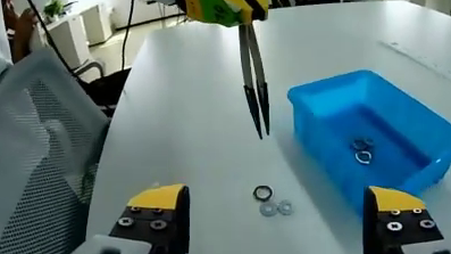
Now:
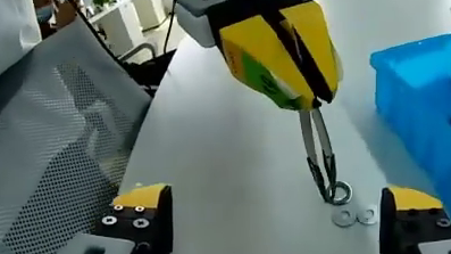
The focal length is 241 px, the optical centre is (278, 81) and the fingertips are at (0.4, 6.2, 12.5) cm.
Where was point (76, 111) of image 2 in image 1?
[42, 126]
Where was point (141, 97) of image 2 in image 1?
[99, 117]
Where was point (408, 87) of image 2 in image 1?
[316, 116]
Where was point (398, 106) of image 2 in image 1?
[309, 131]
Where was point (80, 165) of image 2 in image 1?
[53, 180]
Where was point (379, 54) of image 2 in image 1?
[295, 89]
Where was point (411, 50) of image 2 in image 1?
[324, 86]
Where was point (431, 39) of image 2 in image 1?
[342, 75]
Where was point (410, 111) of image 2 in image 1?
[318, 134]
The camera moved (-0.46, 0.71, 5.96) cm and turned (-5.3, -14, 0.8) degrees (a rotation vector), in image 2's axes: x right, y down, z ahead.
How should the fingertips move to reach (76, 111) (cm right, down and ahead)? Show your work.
Same point in image 1: (42, 126)
Lens distortion: too large to triangulate
Depth by eye ≈ 20.1 cm
Right of the camera ≈ -23.1 cm
Down from the camera ≈ 3.4 cm
Offset = (right, down, depth) - fingertips = (-23.1, 3.4, 20.1) - (0.4, 6.2, 12.5) = (-23.5, -2.8, 7.6) cm
Between the fingers? no
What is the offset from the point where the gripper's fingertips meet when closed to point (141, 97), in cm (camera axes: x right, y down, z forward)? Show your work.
Same point in image 1: (99, 117)
Lens distortion: too large to triangulate
Depth by eye ≈ 29.3 cm
Right of the camera ≈ -19.0 cm
Down from the camera ≈ 2.2 cm
Offset = (right, down, depth) - fingertips = (-19.0, 2.2, 29.3) - (0.4, 6.2, 12.5) = (-19.4, -4.0, 16.8) cm
Between the fingers? no
